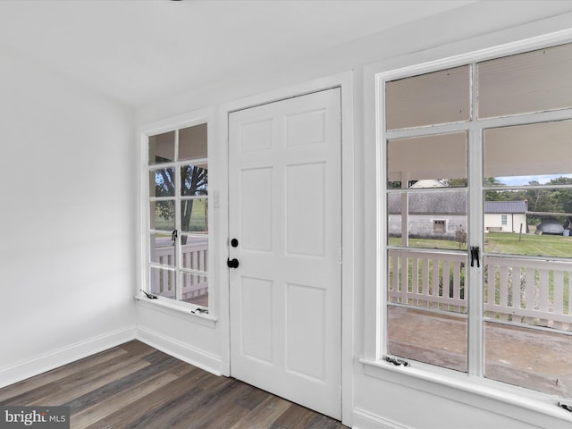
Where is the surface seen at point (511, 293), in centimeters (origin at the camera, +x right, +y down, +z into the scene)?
(112, 39, 156)

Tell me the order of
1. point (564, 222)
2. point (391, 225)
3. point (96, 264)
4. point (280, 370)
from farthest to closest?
point (96, 264), point (280, 370), point (391, 225), point (564, 222)

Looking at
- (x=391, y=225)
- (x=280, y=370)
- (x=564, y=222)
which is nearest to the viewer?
(x=564, y=222)

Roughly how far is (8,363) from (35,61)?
2310 millimetres

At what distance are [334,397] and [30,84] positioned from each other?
10.5 ft

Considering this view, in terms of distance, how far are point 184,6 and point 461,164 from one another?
5.64ft

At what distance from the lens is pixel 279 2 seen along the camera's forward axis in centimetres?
166

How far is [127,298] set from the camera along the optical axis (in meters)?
3.14

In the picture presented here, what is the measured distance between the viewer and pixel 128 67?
2.42 meters

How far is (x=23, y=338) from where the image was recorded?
8.02ft

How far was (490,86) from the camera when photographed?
158cm

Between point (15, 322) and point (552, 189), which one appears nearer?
point (552, 189)

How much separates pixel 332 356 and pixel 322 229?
80 cm

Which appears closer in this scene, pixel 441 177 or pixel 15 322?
pixel 441 177

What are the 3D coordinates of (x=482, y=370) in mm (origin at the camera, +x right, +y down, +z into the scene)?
(991, 788, 1587)

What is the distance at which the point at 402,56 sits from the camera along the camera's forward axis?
1717 millimetres

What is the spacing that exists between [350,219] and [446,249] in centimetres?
54

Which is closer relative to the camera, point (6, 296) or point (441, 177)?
point (441, 177)

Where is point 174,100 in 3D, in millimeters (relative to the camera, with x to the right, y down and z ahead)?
(-1002, -1026, 2828)

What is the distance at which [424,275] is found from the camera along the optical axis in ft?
5.76

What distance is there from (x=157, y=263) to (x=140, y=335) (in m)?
0.74

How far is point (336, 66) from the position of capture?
195cm

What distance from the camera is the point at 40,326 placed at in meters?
2.54
